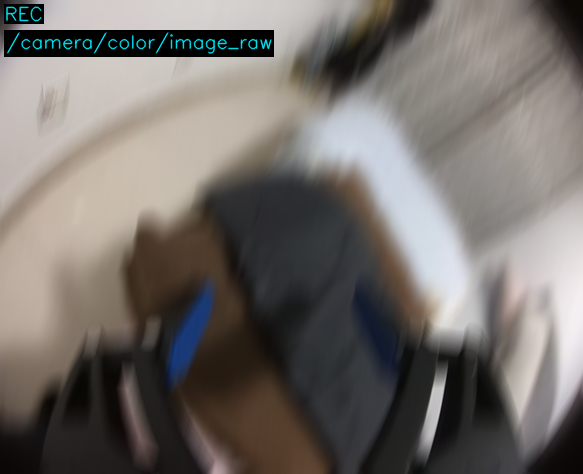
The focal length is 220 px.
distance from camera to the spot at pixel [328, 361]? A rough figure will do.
4 in
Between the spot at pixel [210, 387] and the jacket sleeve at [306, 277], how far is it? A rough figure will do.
3 in
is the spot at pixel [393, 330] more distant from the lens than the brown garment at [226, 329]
No
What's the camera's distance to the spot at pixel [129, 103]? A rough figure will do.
19 in
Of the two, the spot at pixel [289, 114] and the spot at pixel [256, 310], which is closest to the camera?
The spot at pixel [256, 310]
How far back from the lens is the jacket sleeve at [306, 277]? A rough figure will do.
5 in
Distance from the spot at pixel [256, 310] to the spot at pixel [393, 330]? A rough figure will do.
3 in
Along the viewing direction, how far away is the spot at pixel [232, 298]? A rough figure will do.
4 in
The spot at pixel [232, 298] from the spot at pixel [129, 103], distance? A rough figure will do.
29 in
